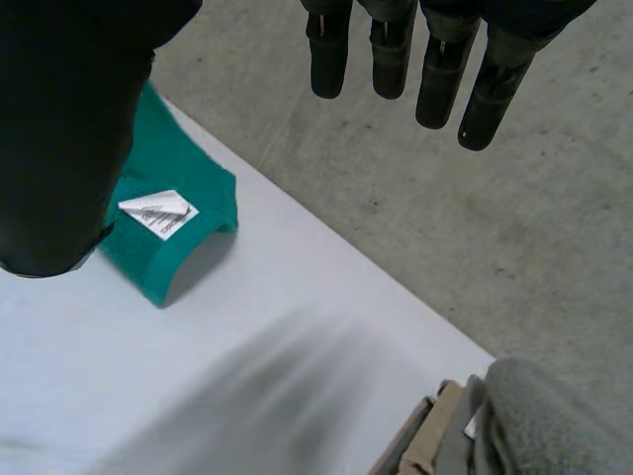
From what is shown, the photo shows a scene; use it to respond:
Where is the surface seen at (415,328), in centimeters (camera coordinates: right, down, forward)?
(13.2, 12.1, 50.1)

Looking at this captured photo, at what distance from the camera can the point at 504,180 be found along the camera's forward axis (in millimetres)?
525

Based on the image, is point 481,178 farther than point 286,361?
Yes

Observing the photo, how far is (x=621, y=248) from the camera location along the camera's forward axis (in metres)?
0.479

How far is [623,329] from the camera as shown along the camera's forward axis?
0.490m

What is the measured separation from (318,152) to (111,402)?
49.4 cm

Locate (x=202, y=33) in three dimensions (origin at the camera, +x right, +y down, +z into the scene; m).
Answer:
(-0.201, -0.364, 0.701)

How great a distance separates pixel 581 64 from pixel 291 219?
0.420m

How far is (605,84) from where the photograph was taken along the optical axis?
0.463 metres

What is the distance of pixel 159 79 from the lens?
760mm

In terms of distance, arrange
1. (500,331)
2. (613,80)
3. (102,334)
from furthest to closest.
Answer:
(500,331) → (613,80) → (102,334)

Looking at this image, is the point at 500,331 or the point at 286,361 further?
the point at 500,331

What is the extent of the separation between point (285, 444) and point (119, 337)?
12.8cm

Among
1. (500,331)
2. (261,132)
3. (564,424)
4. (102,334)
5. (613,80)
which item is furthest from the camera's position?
(261,132)

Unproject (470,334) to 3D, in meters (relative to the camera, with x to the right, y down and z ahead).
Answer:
(0.233, 0.149, 0.574)

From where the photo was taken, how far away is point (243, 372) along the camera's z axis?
0.926ft

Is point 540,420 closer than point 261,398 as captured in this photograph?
Yes

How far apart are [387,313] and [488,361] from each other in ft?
0.570

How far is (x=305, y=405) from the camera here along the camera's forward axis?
0.288 meters

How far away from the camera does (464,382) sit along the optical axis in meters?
0.447

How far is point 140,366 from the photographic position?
0.243 meters

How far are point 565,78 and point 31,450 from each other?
24.05 inches

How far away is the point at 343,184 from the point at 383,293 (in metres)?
0.191
